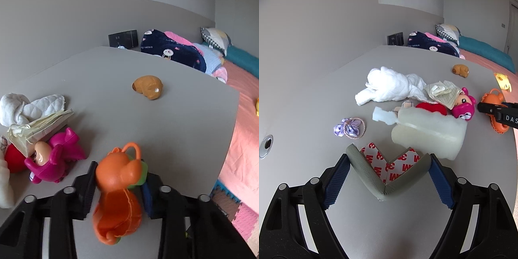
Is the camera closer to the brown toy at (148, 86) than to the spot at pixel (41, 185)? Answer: Nope.
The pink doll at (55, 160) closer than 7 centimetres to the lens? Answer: Nope.
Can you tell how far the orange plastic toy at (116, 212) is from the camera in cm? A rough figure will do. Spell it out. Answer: Eight centimetres.
